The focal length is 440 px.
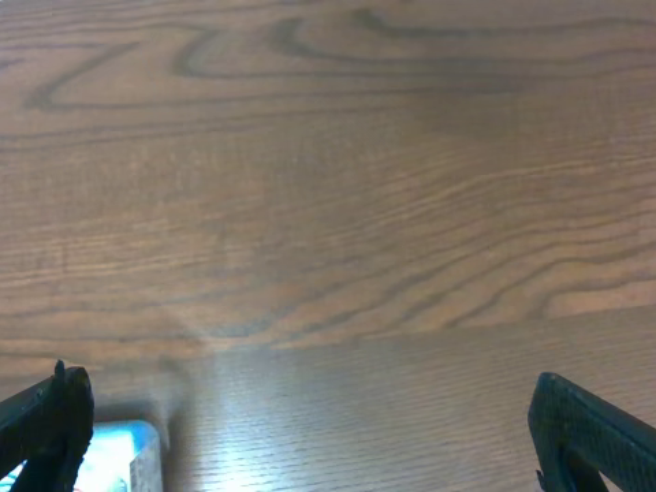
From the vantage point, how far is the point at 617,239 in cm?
36.8

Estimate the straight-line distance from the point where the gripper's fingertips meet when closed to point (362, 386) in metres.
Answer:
0.27

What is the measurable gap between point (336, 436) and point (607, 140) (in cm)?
33.2

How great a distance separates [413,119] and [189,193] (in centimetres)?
20.3

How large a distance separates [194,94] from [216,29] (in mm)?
65

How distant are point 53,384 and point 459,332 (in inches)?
12.70

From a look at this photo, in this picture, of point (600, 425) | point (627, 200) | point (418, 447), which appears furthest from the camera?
point (627, 200)

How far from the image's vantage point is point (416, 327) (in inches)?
14.19

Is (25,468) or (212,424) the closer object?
(25,468)

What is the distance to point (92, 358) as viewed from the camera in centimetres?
36.1

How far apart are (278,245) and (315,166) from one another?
7.5 centimetres

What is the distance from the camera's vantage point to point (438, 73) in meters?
0.39

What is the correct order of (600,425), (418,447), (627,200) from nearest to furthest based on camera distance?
(600,425) → (418,447) → (627,200)

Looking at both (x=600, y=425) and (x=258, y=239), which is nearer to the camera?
(x=600, y=425)

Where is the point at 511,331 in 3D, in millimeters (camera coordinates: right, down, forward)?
(146, 68, 359)

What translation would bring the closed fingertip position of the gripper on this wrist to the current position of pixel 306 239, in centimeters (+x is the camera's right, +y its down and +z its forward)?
(-1.4, -4.0, 27.6)

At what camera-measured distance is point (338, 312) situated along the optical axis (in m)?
0.36

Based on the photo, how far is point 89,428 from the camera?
0.09 metres

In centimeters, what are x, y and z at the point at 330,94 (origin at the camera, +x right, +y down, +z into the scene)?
(0.2, -13.2, 38.7)

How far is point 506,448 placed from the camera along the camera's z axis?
1.142ft

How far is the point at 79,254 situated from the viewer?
0.37 meters

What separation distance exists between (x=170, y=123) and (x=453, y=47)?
0.26 meters

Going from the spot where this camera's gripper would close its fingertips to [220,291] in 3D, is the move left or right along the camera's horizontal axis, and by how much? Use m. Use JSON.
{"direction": "left", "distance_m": 0.085}

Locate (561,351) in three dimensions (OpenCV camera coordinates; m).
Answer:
(0.184, 0.084, 0.356)

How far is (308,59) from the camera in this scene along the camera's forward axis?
0.39m

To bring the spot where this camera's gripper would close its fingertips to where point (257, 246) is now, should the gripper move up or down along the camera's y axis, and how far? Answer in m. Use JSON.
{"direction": "up", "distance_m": 0.034}

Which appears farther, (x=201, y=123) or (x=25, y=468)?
(x=201, y=123)
